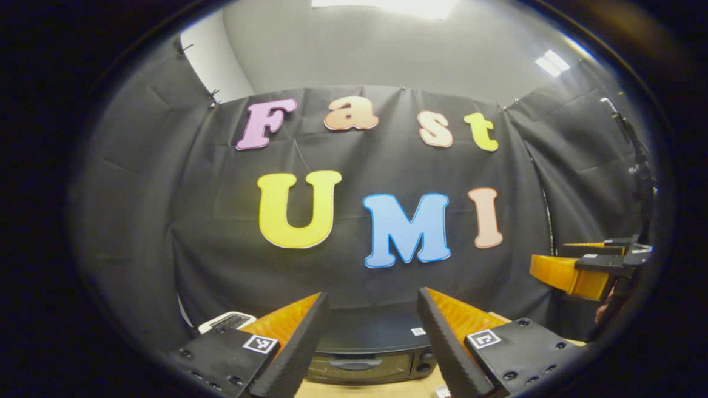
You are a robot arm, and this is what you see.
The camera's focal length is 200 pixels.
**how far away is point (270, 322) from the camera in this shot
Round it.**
9 cm.

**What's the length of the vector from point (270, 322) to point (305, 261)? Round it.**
62 cm.

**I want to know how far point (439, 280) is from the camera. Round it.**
67 cm.

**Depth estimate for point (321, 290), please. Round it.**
64 cm.

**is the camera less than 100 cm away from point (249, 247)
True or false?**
True.

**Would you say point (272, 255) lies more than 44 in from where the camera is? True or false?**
False.

